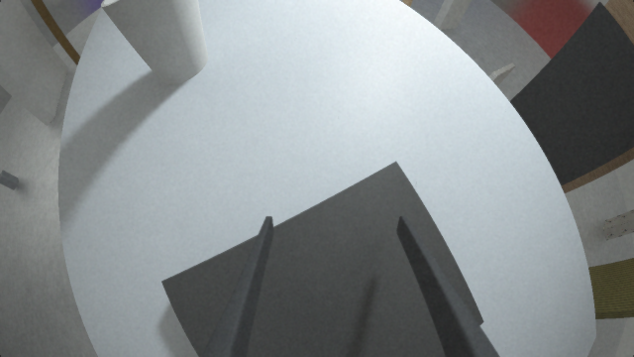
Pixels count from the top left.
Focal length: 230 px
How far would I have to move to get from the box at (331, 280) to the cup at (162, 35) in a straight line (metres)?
Just about 0.211 metres.
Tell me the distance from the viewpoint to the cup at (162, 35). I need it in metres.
It's about 0.123 metres away.
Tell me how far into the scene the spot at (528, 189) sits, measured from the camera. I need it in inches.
Depth: 6.7 inches.
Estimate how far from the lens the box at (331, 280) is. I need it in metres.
I'd estimate 0.110 metres.
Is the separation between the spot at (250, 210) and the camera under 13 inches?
yes
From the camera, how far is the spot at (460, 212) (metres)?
The depth is 0.156 metres.
